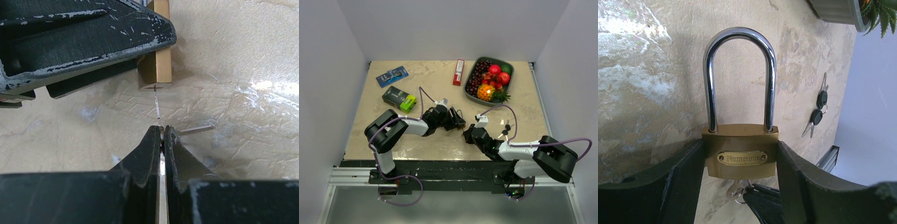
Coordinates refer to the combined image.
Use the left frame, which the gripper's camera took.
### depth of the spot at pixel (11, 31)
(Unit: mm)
96 millimeters

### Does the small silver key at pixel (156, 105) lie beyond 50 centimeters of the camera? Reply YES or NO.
NO

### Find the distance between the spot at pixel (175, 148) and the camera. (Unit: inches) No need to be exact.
4 inches

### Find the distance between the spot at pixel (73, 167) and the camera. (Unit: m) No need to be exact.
0.22 meters

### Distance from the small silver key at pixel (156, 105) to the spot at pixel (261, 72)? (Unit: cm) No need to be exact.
8 centimeters

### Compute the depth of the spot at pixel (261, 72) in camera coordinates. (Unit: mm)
150 millimeters

